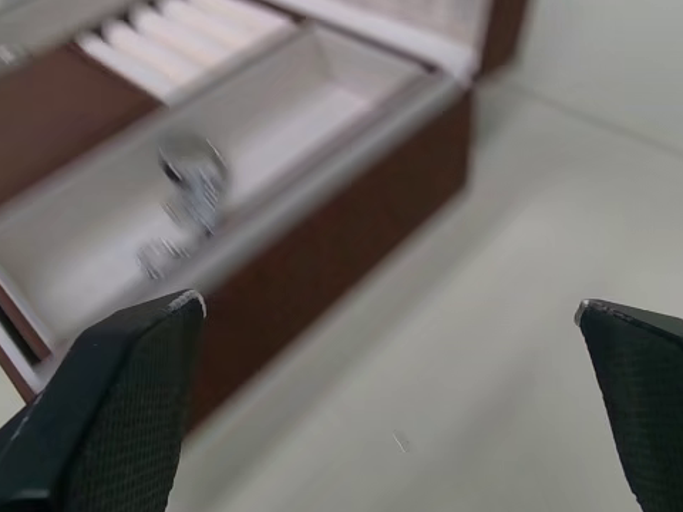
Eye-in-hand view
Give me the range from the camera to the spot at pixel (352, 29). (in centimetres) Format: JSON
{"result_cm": 23.2}

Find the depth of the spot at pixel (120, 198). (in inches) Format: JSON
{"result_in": 7.5}

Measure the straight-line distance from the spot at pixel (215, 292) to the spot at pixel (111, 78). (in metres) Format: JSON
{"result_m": 0.117}

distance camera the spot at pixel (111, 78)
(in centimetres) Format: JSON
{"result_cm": 21.7}

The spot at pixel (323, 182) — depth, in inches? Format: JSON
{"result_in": 6.5}

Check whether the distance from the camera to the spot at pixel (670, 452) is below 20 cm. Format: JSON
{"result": true}

